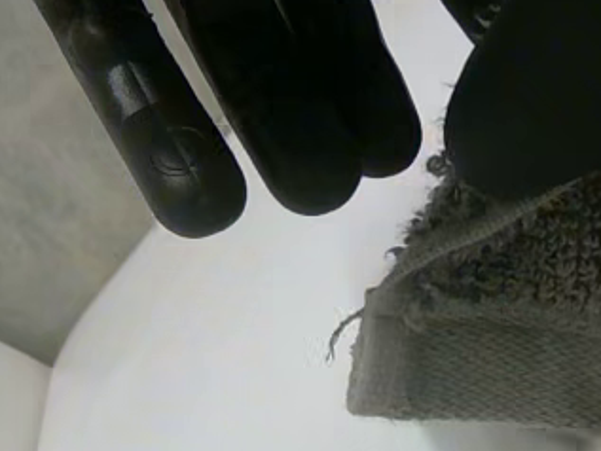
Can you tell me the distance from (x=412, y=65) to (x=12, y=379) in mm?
369

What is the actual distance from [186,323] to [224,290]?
3.2 centimetres

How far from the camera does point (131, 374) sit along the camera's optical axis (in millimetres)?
444

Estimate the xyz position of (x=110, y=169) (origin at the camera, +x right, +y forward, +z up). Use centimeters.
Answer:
(-13.9, 57.4, 4.2)

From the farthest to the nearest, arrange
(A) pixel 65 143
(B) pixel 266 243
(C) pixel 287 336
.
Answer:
(A) pixel 65 143
(B) pixel 266 243
(C) pixel 287 336

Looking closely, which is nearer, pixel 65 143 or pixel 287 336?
pixel 287 336

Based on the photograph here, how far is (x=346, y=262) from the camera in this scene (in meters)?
0.32

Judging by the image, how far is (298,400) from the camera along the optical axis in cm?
28.1

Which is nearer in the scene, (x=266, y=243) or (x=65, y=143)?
(x=266, y=243)

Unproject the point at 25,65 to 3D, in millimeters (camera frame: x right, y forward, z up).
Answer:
(-187, 537, 110)

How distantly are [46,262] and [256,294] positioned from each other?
0.28m

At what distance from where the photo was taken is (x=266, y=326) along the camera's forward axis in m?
0.34

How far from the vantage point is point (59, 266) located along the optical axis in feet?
1.96

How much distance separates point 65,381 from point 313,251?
0.27m

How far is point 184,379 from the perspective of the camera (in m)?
0.38

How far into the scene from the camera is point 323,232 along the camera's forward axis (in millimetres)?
356

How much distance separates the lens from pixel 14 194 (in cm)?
57.0

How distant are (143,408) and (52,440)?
0.12m

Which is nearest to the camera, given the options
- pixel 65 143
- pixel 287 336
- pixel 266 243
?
pixel 287 336

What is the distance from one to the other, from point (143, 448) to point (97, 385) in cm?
12.2

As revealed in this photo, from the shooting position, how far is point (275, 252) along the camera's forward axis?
38.4cm

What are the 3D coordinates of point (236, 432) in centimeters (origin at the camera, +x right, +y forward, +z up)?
(-2.5, 30.4, -8.3)
